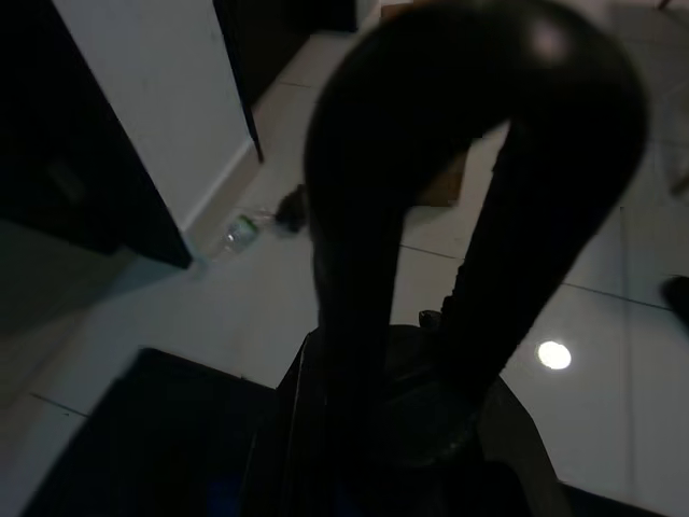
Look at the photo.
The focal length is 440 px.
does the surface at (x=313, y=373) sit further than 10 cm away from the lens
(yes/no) no
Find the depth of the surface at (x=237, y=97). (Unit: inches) 39.0
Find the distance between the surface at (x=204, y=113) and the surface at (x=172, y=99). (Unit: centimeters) 9.4
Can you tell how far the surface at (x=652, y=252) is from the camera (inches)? 36.4
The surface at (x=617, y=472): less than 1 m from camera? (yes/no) yes
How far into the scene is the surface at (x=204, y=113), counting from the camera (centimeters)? 89.1
